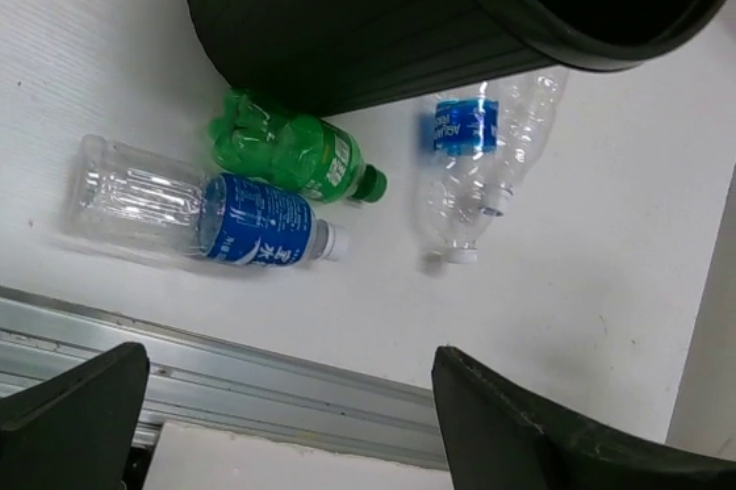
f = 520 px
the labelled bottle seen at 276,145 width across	6 cm
